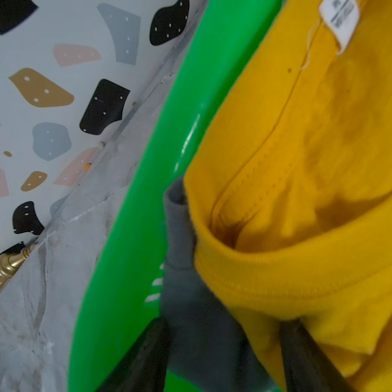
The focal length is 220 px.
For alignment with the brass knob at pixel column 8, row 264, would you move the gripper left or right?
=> left
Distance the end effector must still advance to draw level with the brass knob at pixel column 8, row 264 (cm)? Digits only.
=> 13.2
